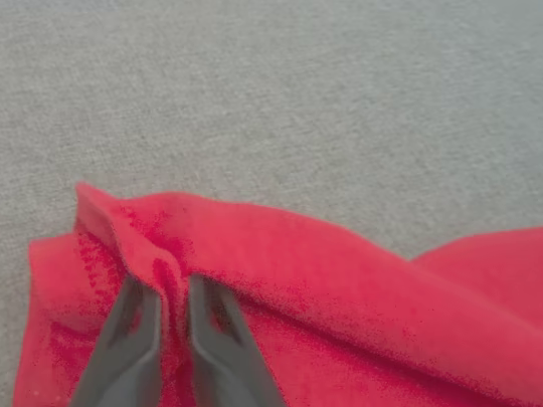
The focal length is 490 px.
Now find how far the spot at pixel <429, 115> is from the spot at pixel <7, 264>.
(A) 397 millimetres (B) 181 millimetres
(B)
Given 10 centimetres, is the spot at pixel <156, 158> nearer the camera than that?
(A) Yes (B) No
(B)
